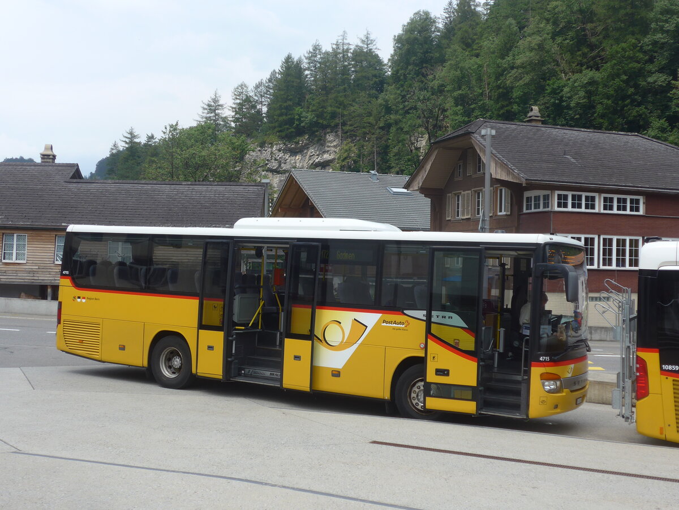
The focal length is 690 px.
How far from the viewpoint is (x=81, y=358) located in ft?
54.7

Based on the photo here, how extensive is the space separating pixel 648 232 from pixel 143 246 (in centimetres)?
2977

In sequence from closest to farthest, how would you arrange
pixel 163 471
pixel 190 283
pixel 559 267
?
pixel 163 471, pixel 559 267, pixel 190 283

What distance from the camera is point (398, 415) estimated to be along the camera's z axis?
11125mm

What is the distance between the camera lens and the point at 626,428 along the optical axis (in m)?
10.8

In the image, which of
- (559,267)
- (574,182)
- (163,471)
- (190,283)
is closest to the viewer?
(163,471)

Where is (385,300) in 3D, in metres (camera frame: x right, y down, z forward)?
(0.73, 0.72, 10.84)

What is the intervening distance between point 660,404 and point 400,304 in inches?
153

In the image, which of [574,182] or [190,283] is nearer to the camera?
[190,283]

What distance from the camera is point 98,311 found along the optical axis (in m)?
13.9

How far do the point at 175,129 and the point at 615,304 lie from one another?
7350 centimetres

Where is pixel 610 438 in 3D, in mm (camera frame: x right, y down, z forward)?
(3950, 2679, 10000)

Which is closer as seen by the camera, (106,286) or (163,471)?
(163,471)

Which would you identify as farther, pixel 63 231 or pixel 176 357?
pixel 63 231

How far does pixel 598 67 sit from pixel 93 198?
50.7m

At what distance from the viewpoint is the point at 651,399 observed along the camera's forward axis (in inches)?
362

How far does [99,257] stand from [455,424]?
803 centimetres

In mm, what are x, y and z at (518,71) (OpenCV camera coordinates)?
(18217, -18737, 69938)

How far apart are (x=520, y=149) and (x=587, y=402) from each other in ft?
85.3

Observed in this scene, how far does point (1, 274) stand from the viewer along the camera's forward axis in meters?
36.6

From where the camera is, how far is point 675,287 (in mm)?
9195

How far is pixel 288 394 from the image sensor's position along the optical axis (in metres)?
12.9

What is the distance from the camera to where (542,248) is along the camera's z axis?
9719 millimetres
